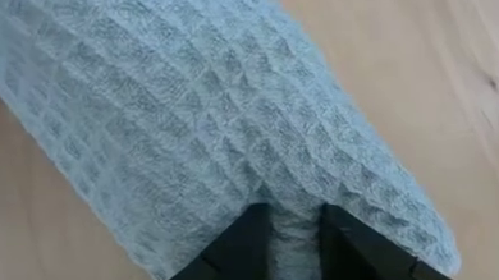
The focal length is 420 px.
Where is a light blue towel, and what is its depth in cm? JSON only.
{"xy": [151, 64], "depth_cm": 9.6}
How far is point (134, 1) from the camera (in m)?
0.098
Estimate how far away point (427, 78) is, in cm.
14.9
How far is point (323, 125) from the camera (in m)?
0.102
